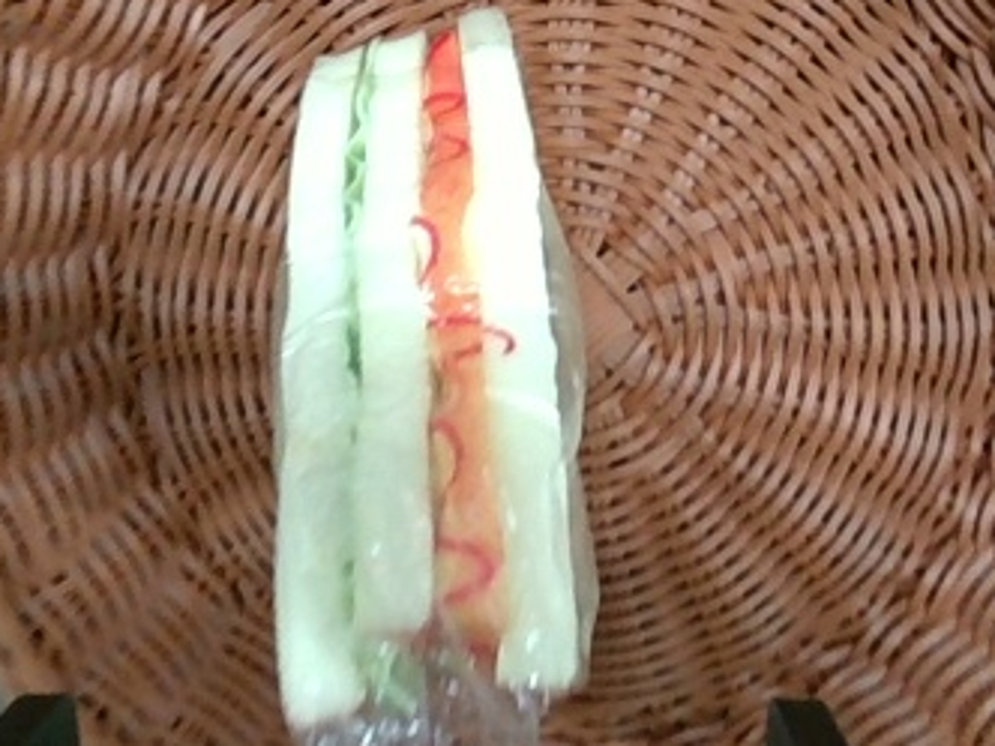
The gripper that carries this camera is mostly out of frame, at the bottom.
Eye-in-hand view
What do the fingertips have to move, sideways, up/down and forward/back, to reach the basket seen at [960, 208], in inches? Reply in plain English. 4.7 inches to the right, 2.6 inches up and 5.0 inches forward from the fingertips.
